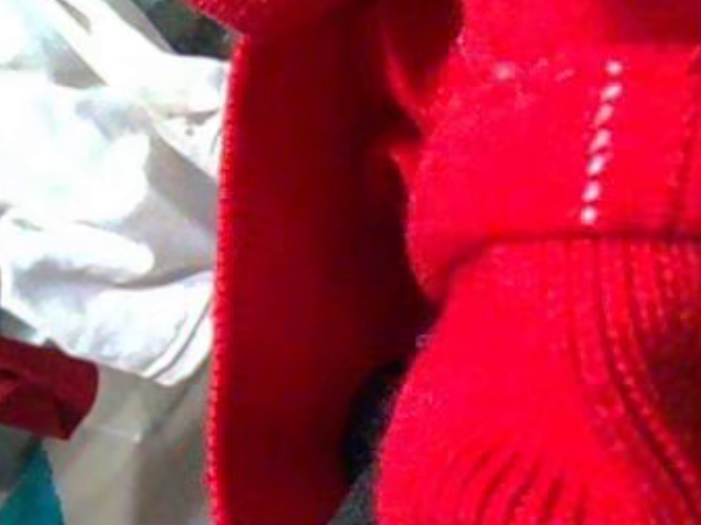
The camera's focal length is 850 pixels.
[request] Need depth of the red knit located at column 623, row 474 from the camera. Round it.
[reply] approx. 5 centimeters
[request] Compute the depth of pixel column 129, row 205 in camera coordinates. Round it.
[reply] approx. 37 centimeters
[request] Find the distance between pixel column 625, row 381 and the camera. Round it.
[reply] approx. 5 centimeters
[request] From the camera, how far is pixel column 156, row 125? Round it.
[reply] approx. 38 centimeters
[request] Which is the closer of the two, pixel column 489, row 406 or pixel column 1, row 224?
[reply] pixel column 489, row 406
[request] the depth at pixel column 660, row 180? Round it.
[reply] approx. 5 centimeters
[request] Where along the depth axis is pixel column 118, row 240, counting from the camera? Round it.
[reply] approx. 37 centimeters
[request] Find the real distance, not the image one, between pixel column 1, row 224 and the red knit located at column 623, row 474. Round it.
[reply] approx. 36 centimeters
